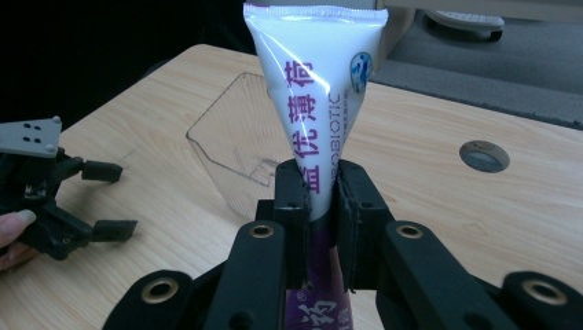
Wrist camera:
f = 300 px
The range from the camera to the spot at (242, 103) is 29.6 cm.
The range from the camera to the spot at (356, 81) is 8.2 cm.
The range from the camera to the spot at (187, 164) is 38.3 cm.
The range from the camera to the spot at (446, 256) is 6.1 cm.
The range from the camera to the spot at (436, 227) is 28.7 cm.
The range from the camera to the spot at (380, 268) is 7.7 cm.
